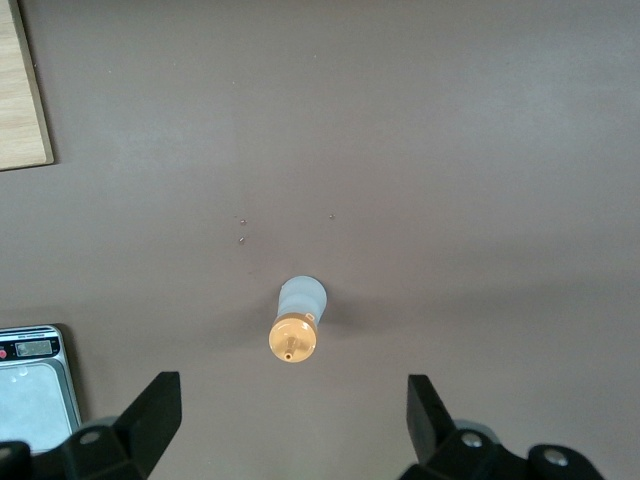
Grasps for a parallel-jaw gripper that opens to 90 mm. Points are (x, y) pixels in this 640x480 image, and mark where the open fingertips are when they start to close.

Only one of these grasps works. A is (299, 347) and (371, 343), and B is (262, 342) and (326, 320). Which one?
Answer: B

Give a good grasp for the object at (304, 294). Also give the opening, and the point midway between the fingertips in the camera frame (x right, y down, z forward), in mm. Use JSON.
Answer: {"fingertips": [[264, 322], [326, 336]], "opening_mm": 74, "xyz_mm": [-31, 102, 445]}

